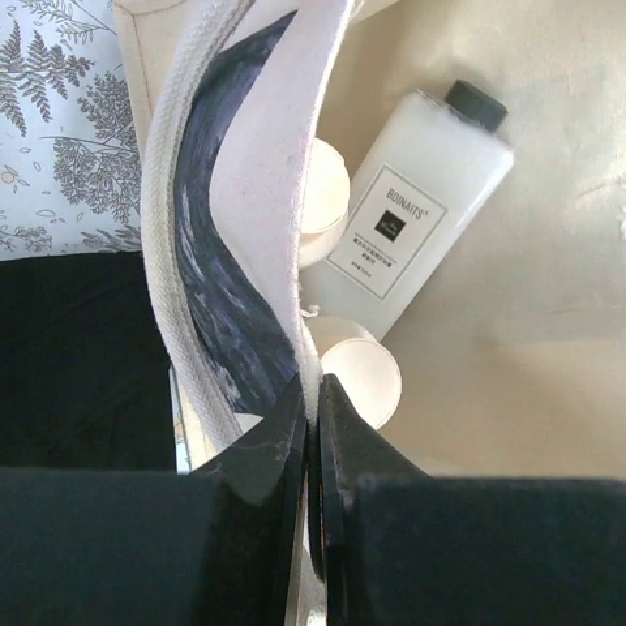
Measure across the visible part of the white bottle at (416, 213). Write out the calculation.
True span ≈ 7.5 cm
Opposite edges: (355, 175), (456, 238)
Apparent span = √((456 − 355)² + (238 − 175)²) = 119 px
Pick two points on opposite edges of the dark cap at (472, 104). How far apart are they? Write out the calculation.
True span ≈ 3.8 cm
Opposite edges: (449, 89), (501, 122)
Apparent span = √((501 − 449)² + (122 − 89)²) = 62 px
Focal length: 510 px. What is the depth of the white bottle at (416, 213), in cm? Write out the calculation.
Depth = focal length × true span / apparent span = 510 × 7.5 / 119 = 32.1 cm
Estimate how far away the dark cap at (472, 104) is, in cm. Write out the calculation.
Depth = focal length × true span / apparent span = 510 × 3.8 / 62 = 31.3 cm
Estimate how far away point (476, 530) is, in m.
0.03
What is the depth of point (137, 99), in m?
0.36
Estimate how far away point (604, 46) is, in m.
0.28
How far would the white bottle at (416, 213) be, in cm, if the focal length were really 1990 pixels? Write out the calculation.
Depth = focal length × true span / apparent span = 1990 × 7.5 / 119 = 125.4 cm
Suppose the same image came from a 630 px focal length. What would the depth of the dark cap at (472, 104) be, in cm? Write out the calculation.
Depth = focal length × true span / apparent span = 630 × 3.8 / 62 = 38.6 cm
